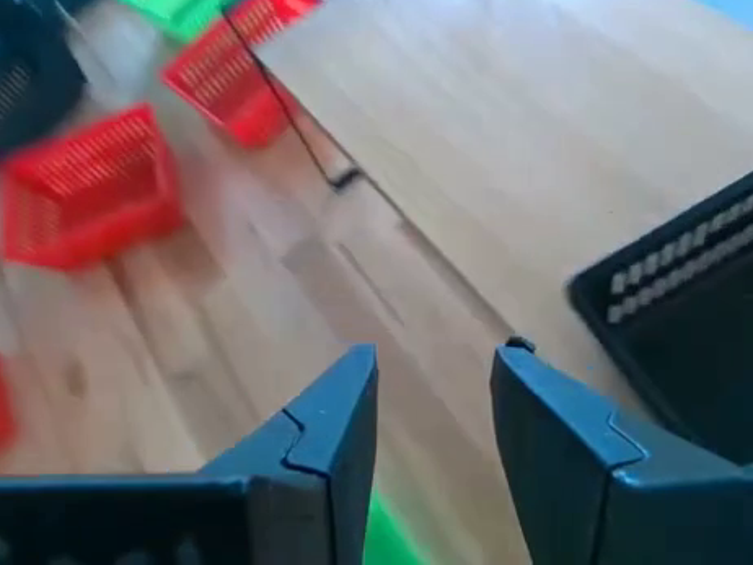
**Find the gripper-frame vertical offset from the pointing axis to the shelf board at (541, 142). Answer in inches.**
The gripper should go 0.9 in up.

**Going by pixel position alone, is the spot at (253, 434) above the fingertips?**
No.

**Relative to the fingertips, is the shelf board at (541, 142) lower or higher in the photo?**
In the photo, the shelf board at (541, 142) appears higher than the fingertips.

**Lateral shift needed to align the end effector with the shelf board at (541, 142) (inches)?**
2.7 in to the right, approximately.

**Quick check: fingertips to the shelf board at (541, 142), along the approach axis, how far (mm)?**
180 mm forward.

